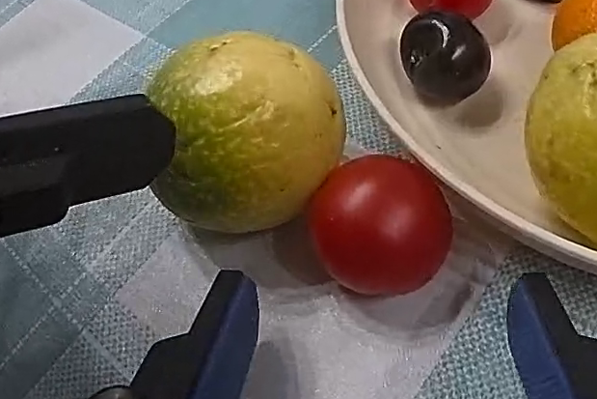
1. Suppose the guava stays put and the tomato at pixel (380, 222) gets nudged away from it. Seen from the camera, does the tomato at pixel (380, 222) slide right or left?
right
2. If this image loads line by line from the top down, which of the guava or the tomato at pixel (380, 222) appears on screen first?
the guava
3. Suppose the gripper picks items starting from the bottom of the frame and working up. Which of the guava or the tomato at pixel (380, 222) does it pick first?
the tomato
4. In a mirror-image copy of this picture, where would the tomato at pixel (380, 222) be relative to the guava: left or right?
left
